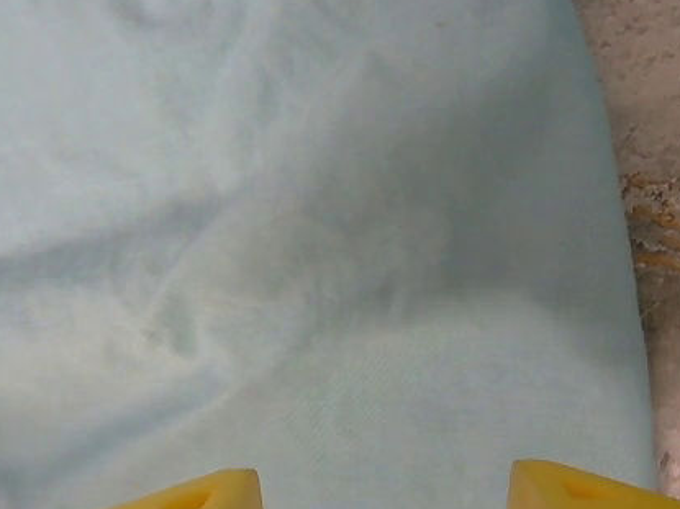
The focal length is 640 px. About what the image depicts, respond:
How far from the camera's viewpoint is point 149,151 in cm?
15.3

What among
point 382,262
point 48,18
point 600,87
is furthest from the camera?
point 48,18

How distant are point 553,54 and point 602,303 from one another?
4.8 cm

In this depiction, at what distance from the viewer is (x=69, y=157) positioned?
16.2 cm

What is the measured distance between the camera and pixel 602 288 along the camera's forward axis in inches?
4.73

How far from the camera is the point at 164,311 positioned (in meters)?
0.158

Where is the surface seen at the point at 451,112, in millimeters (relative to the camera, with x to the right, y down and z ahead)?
(22, -28, 126)

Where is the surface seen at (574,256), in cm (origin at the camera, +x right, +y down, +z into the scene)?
(4.5, 0.0, 12.1)

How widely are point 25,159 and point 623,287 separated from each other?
0.146 m

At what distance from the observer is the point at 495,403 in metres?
0.131

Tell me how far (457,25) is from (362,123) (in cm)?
2.7

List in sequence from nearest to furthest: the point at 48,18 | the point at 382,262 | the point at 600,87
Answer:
the point at 600,87
the point at 382,262
the point at 48,18

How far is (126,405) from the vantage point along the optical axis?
0.166 meters

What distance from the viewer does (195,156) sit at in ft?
0.488

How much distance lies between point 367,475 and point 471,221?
0.062m

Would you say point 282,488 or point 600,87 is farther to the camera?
point 282,488

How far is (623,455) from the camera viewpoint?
0.123m

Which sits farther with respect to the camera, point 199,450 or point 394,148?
point 199,450

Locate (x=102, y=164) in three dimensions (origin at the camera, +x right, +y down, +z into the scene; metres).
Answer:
(-0.058, -0.022, 0.159)

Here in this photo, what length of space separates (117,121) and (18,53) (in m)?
0.034

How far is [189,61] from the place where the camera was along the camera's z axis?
0.146 meters

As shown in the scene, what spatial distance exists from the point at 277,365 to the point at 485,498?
0.178ft

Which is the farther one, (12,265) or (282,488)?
(12,265)
